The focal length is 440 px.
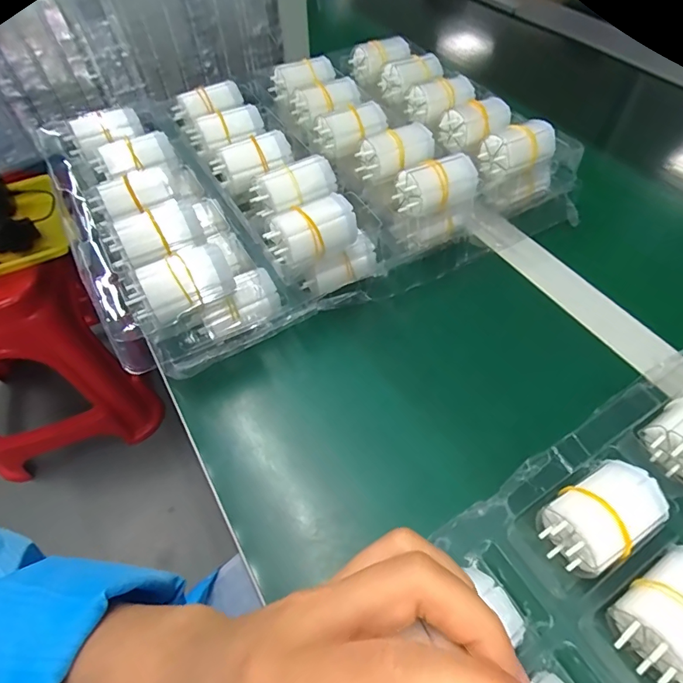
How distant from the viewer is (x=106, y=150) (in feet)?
1.090

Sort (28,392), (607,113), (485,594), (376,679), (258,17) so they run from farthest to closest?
(607,113) > (28,392) > (258,17) > (485,594) > (376,679)

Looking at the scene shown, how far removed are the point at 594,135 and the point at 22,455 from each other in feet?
4.624

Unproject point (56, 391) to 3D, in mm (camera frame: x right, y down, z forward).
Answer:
(-611, 108, 942)

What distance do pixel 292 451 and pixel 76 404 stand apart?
0.898 metres

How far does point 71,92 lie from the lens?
1.217 ft

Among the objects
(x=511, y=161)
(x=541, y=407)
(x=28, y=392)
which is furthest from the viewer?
(x=28, y=392)

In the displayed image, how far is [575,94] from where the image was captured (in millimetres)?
1030

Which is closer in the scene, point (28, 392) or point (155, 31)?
point (155, 31)

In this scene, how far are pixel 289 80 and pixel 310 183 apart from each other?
0.526 feet

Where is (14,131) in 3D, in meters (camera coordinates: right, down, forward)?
(-0.258, -0.166, 0.348)

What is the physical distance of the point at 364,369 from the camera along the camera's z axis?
318 mm

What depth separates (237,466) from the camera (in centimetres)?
27.7

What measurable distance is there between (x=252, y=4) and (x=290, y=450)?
1.630 ft

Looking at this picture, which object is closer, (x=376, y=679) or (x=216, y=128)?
(x=376, y=679)

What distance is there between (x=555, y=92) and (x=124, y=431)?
1.228m

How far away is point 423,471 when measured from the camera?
278 mm

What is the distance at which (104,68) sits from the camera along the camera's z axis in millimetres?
409

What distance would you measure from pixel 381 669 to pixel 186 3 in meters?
0.587

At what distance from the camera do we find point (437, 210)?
34.0 centimetres

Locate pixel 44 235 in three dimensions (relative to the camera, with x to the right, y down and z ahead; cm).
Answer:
(-41.4, -14.8, 61.3)

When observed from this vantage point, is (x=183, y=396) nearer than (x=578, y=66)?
Yes

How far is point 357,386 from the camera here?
0.309 metres
